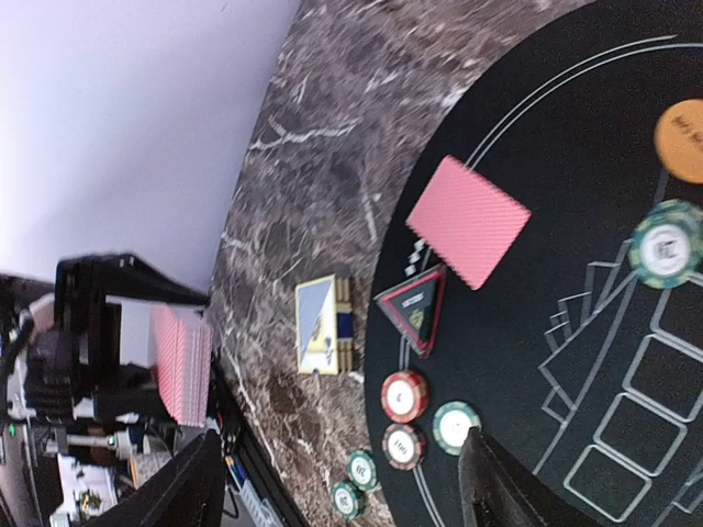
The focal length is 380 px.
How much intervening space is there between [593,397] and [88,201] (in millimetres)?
693

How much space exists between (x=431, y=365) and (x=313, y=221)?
215 millimetres

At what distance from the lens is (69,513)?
7.238 ft

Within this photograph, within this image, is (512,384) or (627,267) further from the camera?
(512,384)

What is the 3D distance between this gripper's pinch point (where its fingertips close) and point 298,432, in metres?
0.337

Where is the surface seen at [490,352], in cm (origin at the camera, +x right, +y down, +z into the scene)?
(9.9, 5.9, 23.1)

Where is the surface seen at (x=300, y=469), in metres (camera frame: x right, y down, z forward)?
(-0.047, 0.236, 0.387)

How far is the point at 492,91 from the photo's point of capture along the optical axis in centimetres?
24.6

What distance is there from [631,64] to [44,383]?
35.8 cm

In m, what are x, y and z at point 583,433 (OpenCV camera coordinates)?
(0.141, 0.098, 0.172)

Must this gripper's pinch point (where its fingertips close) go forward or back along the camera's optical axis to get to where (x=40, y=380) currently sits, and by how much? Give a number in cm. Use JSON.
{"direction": "forward", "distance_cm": 2.9}

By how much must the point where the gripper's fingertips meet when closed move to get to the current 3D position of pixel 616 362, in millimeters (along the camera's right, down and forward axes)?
(152, 3, 72)

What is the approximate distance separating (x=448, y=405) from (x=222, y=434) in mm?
421

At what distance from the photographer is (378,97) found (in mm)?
351

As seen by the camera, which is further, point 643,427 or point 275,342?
point 275,342

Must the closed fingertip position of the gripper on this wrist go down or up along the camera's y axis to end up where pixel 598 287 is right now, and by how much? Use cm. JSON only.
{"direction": "up", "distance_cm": 3.9}

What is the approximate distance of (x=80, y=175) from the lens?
0.503m

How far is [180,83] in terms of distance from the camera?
0.533 meters

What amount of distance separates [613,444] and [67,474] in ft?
13.934

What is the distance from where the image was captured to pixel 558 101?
204 mm

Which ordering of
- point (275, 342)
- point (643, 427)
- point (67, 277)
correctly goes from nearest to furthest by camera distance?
point (643, 427)
point (67, 277)
point (275, 342)

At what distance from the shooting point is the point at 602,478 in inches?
6.14

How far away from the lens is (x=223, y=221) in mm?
673

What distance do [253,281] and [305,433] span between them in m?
0.228

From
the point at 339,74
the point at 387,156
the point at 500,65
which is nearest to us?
the point at 500,65

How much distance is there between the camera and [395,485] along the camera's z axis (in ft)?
0.906

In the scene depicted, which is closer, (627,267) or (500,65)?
(627,267)
